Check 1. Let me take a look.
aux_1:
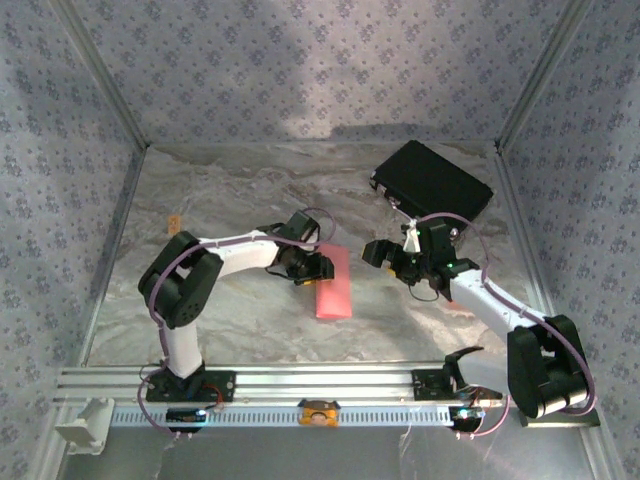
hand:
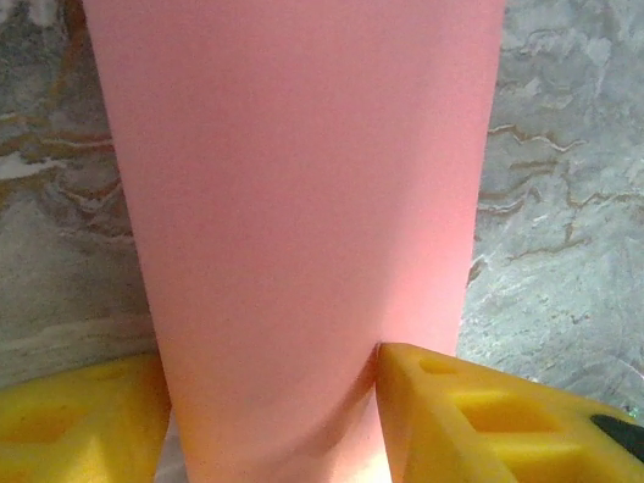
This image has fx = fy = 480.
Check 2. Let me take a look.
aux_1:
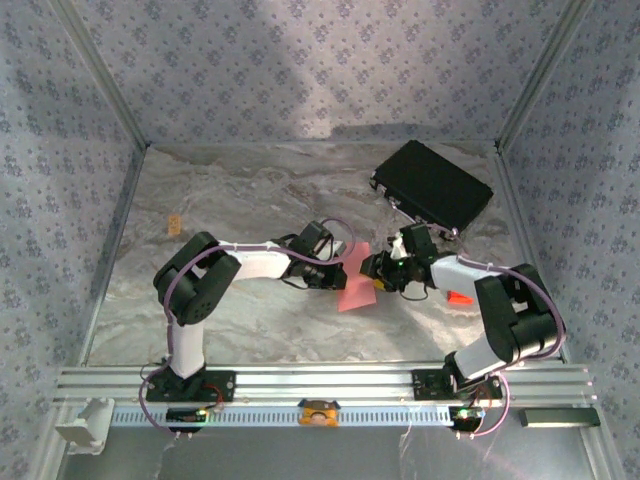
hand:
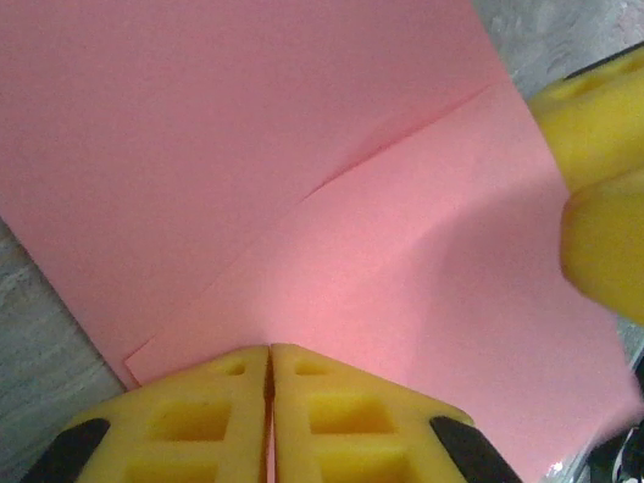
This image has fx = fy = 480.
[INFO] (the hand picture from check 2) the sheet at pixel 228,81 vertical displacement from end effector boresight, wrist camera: up by 5.4 cm
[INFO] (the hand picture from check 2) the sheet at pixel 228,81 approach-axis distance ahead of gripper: 0.9 cm
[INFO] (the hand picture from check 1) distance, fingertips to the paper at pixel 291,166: 4.2 cm
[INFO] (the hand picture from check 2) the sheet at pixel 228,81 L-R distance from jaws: left by 0.6 cm
